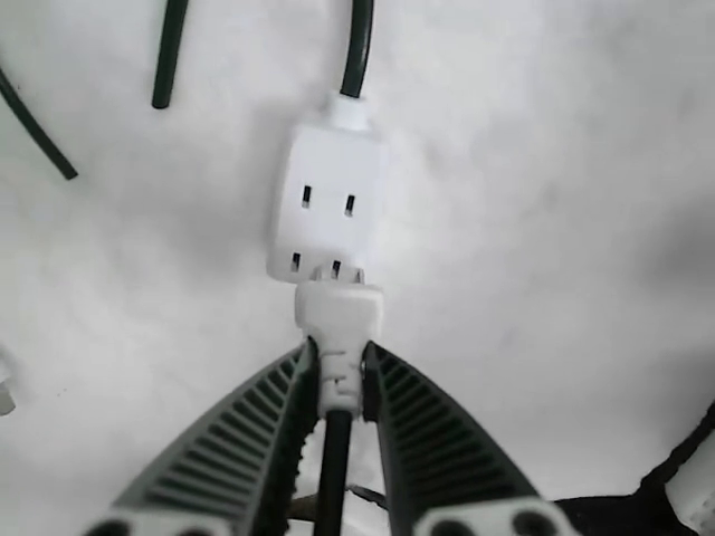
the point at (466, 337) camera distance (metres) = 0.19
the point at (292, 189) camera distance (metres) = 0.14
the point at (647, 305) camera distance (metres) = 0.18
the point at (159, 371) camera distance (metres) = 0.20
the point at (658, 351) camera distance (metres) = 0.19
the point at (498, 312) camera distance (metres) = 0.18
